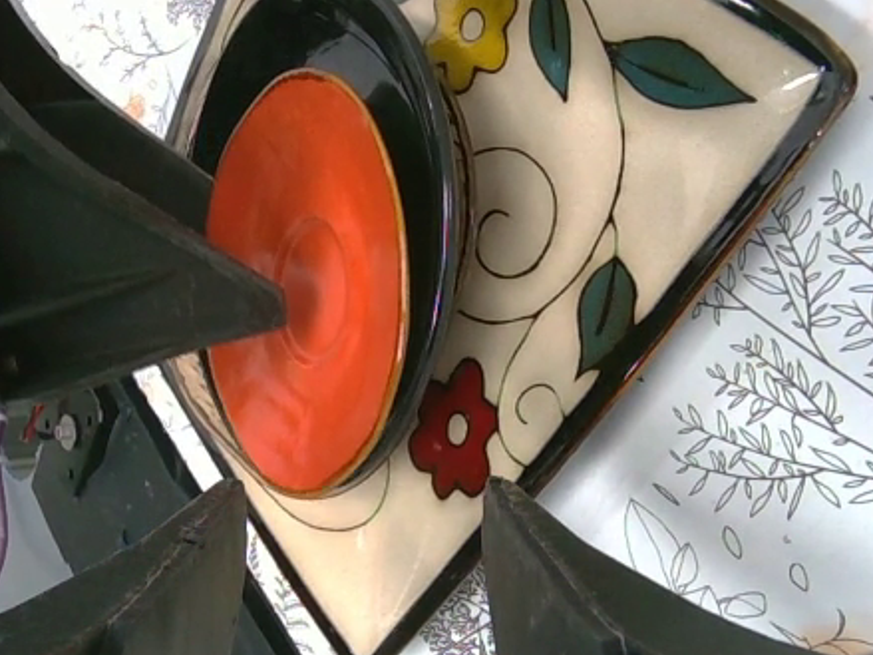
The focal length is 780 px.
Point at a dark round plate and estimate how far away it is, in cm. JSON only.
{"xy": [323, 16], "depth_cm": 21.5}
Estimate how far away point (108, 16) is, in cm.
38.8
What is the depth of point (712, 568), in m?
0.185
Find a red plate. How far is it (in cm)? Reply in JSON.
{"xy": [305, 202], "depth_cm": 22.2}
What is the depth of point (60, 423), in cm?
43.2
